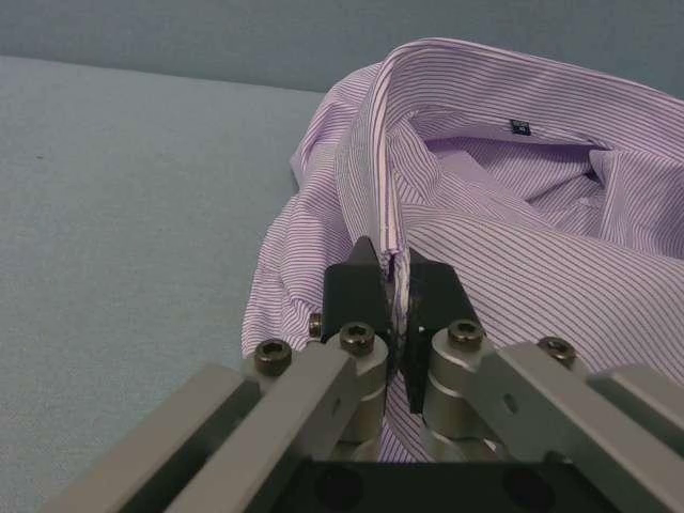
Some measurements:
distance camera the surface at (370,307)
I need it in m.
0.143 m
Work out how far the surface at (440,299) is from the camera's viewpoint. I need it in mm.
148 mm
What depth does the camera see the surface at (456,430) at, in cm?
13.3 cm
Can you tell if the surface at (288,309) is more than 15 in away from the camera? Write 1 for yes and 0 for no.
0
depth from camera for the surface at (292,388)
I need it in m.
0.096 m
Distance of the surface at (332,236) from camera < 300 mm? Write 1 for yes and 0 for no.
1
